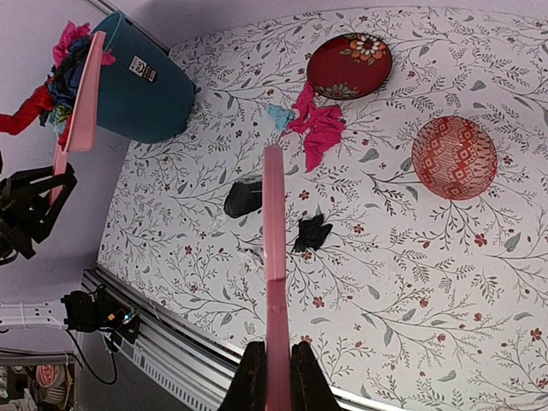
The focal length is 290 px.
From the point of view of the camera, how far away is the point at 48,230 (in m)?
0.262

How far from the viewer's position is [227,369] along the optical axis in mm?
452

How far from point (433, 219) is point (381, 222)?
7.6 cm

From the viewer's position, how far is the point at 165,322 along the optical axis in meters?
0.542

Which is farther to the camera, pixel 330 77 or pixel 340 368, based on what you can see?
pixel 330 77

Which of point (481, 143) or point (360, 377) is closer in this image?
point (481, 143)

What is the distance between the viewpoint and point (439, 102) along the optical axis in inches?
15.55

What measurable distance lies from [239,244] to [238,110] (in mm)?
274

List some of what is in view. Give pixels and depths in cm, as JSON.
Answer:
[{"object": "bin", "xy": [140, 90], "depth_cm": 49.5}]

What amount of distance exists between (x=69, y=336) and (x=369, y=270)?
2.852ft

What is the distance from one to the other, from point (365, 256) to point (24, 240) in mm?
433

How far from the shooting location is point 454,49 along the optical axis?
0.398m

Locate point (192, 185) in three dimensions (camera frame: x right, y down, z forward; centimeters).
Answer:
(-17.2, -3.9, 58.9)

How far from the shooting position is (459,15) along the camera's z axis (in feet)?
1.319

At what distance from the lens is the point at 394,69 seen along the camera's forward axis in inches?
17.47

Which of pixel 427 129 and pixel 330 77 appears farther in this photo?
pixel 330 77

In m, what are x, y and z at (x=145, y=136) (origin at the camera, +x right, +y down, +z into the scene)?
(-0.293, -0.152, 0.602)

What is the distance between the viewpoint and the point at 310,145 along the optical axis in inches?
18.45
